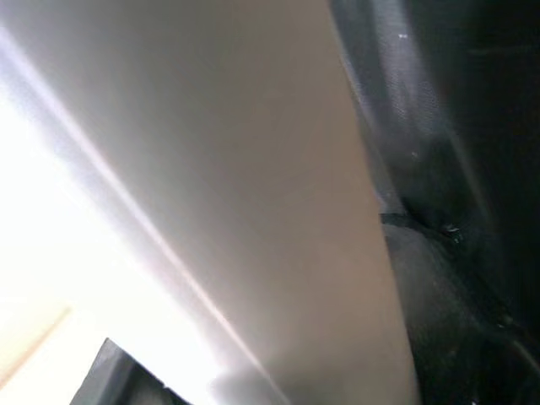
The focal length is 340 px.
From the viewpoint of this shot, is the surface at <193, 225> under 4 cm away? No.
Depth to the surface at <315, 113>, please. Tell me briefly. Looks like 6.9 cm.
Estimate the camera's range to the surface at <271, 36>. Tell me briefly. 6.2 cm.
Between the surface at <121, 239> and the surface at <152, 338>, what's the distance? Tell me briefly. It's about 2.2 cm.
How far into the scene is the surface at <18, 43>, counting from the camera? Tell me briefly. Roughly 5.3 cm.
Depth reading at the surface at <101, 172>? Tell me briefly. Close to 6.3 cm.
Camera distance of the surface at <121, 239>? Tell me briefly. It's about 6.6 cm away.
